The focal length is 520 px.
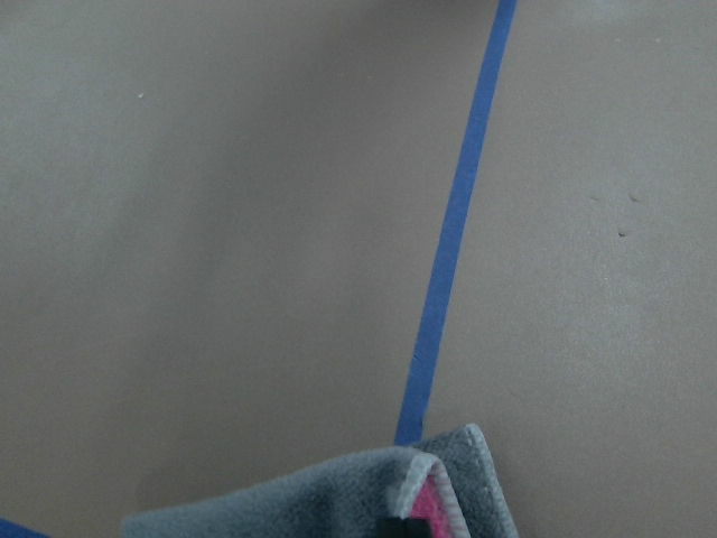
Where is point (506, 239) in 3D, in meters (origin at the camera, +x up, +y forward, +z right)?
(0.013, 0.240, 0.069)

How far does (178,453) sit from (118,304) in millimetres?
76

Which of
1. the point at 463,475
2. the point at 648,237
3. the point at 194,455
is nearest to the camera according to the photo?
the point at 463,475

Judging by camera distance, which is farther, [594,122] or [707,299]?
[594,122]

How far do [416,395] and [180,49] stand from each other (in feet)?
0.813

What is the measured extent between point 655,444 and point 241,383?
0.541 feet

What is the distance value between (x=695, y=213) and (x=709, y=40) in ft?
0.394

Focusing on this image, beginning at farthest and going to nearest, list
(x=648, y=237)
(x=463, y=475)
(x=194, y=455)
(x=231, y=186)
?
(x=231, y=186)
(x=648, y=237)
(x=194, y=455)
(x=463, y=475)

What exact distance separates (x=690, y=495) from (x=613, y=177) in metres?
0.142

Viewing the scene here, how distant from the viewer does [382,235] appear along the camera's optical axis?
0.805 ft

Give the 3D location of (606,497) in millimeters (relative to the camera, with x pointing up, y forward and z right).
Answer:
(-85, 189, 91)

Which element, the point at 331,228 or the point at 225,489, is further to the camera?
the point at 331,228

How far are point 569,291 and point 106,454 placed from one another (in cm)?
20.5

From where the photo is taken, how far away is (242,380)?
21.8cm

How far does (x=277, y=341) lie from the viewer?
22.5 centimetres

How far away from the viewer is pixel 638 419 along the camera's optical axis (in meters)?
0.201

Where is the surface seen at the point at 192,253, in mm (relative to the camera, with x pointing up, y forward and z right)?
(6, 248, -80)

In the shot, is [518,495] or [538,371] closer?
[518,495]

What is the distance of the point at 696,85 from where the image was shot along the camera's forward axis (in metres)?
0.274

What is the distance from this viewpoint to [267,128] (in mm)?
280

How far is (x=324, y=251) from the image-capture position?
0.244m

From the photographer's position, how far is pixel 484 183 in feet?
0.836

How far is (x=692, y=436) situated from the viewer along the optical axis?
0.197m
